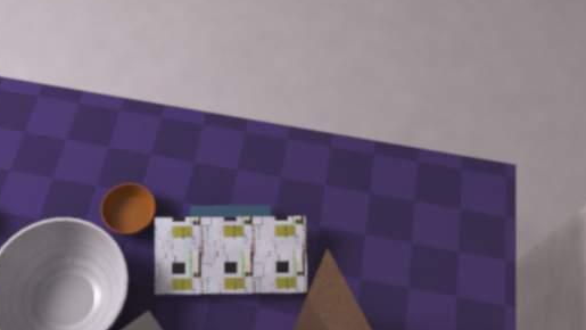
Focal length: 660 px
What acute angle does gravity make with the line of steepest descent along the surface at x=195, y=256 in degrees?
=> 72
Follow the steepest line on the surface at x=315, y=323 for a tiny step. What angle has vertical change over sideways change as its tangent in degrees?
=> 90
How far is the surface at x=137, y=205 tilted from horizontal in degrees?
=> 1
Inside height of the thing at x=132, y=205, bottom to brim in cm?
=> 2.0
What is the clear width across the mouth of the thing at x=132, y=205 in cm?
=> 5.8
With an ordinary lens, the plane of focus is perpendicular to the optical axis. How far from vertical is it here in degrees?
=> 63
